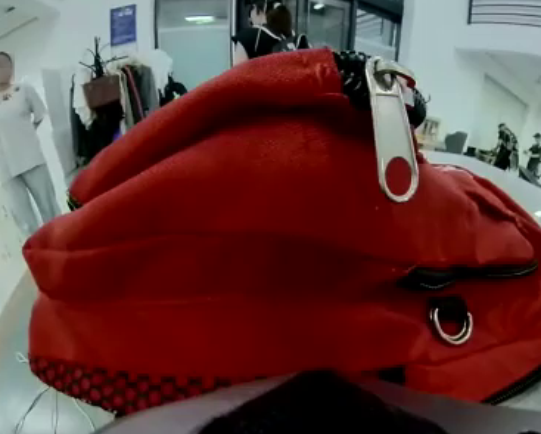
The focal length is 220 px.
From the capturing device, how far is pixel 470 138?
3.669 metres

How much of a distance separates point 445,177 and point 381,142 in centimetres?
4.3

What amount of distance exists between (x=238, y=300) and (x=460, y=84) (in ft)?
17.355

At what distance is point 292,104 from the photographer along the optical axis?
105 mm

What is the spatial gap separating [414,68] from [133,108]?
386.8cm

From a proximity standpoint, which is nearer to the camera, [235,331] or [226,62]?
[235,331]

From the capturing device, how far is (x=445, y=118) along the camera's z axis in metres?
3.379

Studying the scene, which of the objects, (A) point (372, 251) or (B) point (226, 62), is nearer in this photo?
(A) point (372, 251)

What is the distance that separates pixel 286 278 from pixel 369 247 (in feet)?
0.131

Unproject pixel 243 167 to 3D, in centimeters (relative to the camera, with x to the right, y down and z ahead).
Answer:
(-1.1, -2.1, 9.6)

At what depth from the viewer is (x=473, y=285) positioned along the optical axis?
10.3 centimetres

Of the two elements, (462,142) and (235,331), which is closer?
(235,331)

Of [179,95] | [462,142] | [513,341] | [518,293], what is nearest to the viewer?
[513,341]

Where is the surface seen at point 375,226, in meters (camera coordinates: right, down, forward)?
(0.047, 0.003, 0.093)

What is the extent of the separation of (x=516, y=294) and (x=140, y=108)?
282.2 cm

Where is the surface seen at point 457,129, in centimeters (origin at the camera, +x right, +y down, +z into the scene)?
(361.7, -198.4, 352.8)

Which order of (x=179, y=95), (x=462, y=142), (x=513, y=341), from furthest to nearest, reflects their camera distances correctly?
1. (x=462, y=142)
2. (x=179, y=95)
3. (x=513, y=341)

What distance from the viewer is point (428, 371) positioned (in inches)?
3.17

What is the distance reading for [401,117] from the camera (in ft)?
0.316

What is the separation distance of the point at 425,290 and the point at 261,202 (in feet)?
0.321

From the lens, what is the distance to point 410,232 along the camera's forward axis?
92 millimetres

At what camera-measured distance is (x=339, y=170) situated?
9.7 centimetres

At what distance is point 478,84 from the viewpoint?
3142mm
